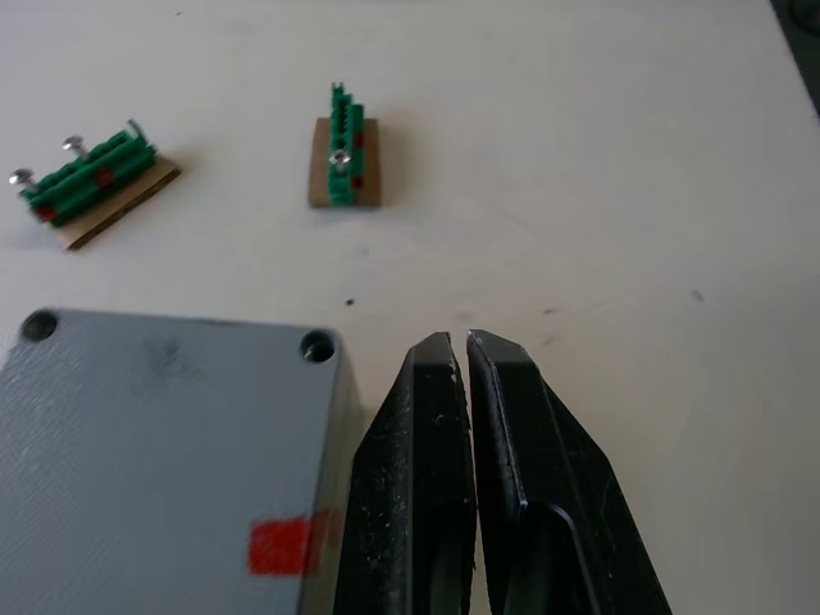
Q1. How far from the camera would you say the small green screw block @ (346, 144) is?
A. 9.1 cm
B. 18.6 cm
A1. B. 18.6 cm

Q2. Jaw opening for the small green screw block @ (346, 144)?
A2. 1.3 cm.

